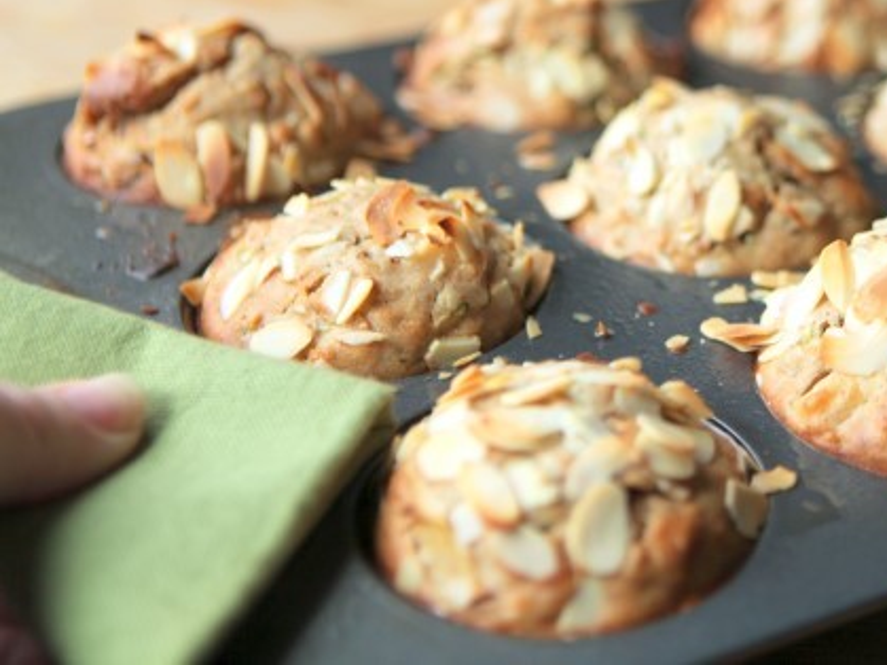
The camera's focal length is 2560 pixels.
The length of the golden brown muffin top seen at x=568, y=498 is what? In centimetres, please. Number only.
=> 6.4
distance from camera to the golden brown muffin top seen at x=568, y=498? In centimetres, please. Number only.
=> 42.3
